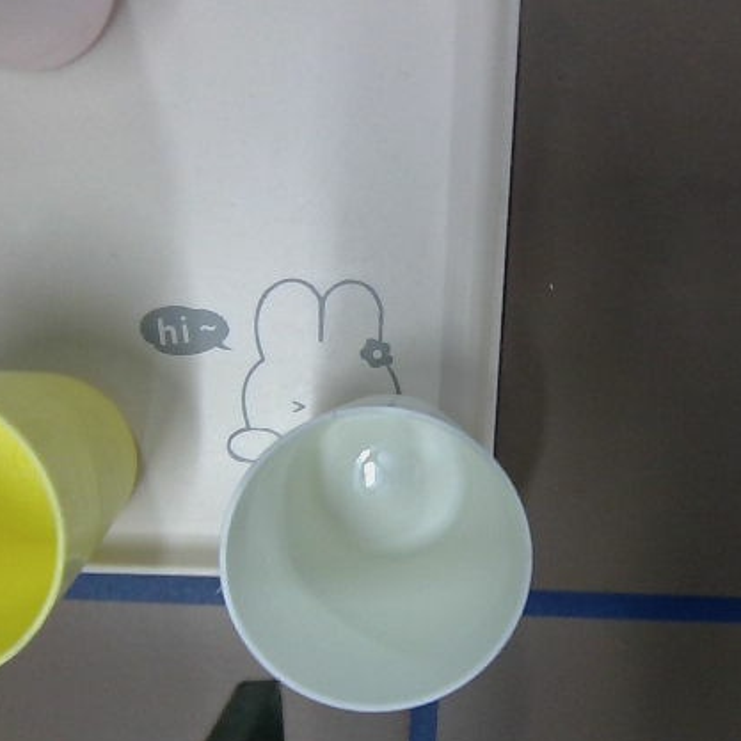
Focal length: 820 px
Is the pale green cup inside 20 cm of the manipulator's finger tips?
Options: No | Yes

Yes

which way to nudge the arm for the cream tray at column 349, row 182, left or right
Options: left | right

left

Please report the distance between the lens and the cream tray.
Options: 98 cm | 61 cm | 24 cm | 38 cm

24 cm

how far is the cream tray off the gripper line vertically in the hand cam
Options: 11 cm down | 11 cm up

11 cm up

